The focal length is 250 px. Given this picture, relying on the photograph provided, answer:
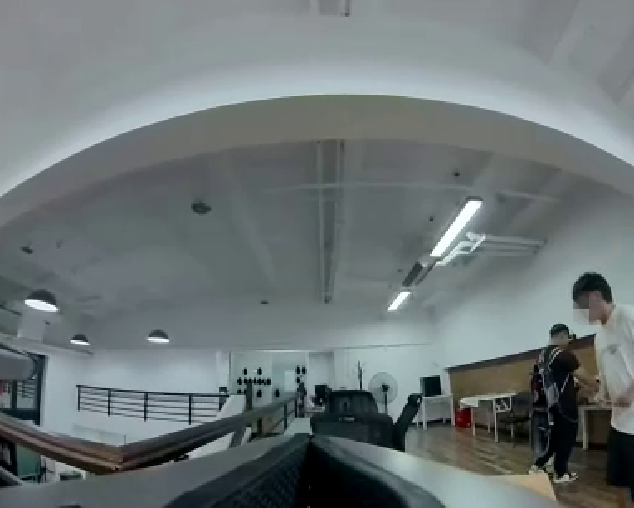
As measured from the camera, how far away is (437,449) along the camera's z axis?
2909mm

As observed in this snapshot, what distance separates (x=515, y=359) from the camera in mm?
3250

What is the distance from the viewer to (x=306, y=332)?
17.345 ft

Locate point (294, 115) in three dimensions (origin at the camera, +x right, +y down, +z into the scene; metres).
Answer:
(-0.085, -0.544, 0.959)

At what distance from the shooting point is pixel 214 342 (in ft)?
17.063

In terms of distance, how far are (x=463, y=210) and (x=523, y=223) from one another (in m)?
1.618

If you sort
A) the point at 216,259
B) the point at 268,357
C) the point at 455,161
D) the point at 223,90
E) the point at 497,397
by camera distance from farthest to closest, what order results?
1. the point at 268,357
2. the point at 216,259
3. the point at 497,397
4. the point at 455,161
5. the point at 223,90

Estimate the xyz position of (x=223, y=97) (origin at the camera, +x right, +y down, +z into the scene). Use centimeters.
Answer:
(-36.5, -64.1, 93.8)

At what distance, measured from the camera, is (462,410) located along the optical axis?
13.515 ft

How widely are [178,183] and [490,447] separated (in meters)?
5.582

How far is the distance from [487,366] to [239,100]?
538.4 cm

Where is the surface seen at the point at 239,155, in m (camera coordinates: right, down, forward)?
(-0.826, -1.096, 2.693)

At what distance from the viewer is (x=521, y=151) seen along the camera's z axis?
3.349 ft

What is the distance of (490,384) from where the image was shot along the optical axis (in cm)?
376.1

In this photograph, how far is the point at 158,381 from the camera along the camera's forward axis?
4.838 m

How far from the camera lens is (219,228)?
3.695 metres

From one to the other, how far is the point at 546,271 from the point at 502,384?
7.181ft

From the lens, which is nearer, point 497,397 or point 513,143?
point 513,143

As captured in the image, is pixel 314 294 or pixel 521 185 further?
pixel 314 294

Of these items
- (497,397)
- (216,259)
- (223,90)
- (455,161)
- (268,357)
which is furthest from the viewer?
(268,357)

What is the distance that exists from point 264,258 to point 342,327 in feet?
7.653

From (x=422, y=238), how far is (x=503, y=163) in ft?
5.729
